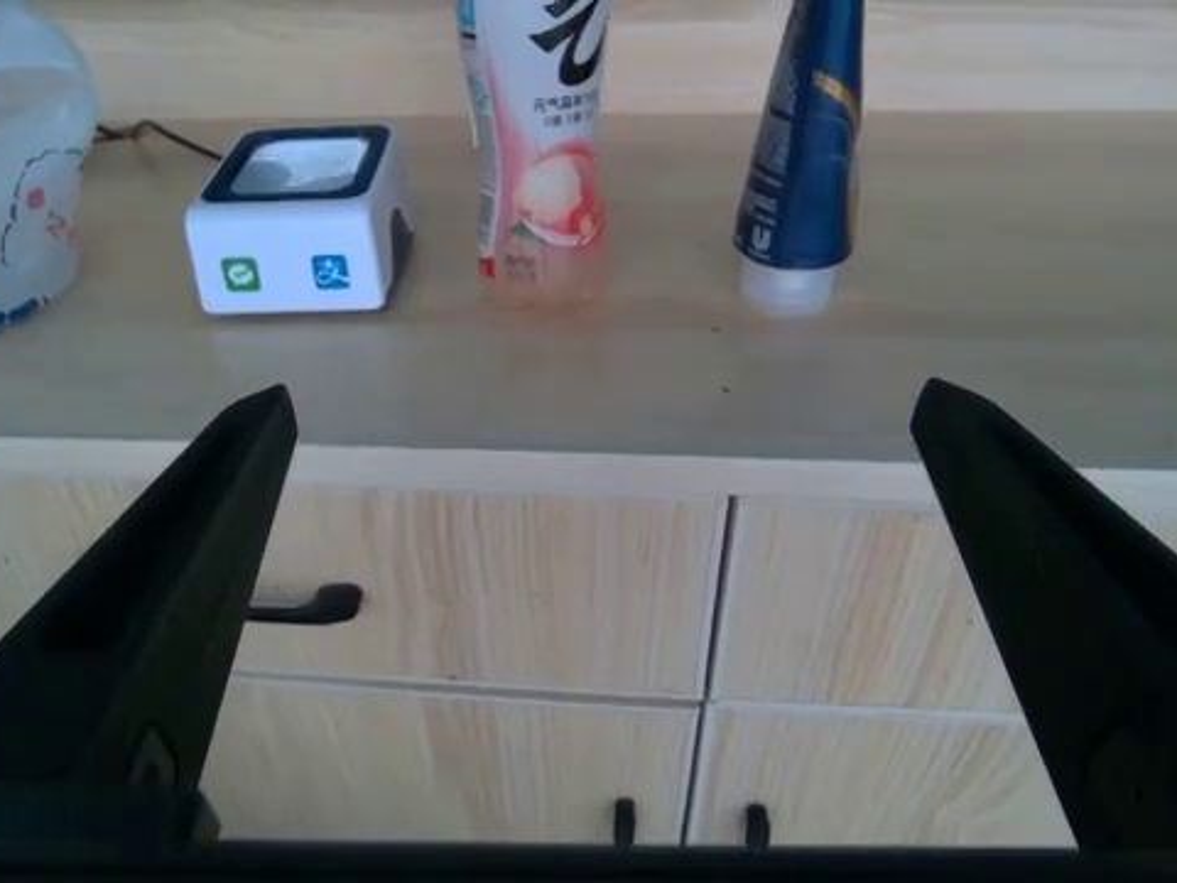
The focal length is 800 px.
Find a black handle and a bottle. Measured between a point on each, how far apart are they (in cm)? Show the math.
Black handle: pixel (334, 604), depth ~ 35.4 cm
Bottle: pixel (803, 182), depth ~ 34.5 cm
Gap across the image ~ 27.5 cm
Depth gap = 35.4 - 34.5 = 0.9 cm
Straight-line distance = sqrt(gap across the image**2 + depth gap**2) = sqrt(27.5**2 + 0.9**2) = 27.5 cm
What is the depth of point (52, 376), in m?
0.37
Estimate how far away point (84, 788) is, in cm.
6.1
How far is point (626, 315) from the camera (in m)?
0.40
